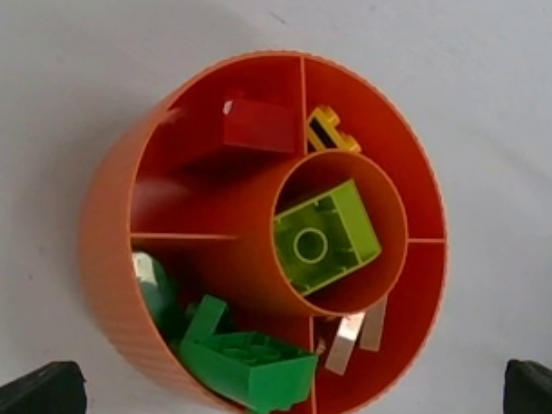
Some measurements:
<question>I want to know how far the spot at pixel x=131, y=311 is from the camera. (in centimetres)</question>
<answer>roughly 25.5 centimetres</answer>
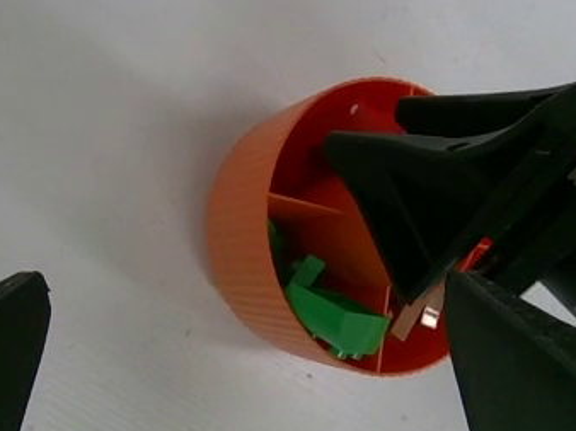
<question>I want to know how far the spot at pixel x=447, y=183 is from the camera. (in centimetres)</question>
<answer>roughly 23.4 centimetres</answer>
